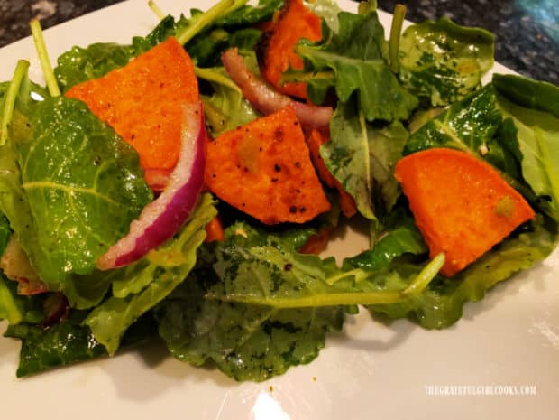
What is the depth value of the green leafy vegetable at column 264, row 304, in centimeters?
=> Roughly 23.5 centimeters.
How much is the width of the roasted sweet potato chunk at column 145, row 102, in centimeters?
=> Roughly 4.0 centimeters.
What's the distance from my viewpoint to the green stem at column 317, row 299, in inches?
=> Roughly 9.1 inches.
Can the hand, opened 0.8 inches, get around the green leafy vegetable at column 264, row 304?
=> No.
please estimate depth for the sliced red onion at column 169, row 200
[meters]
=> Roughly 0.229 meters.
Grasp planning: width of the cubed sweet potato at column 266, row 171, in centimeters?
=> Roughly 3.3 centimeters.
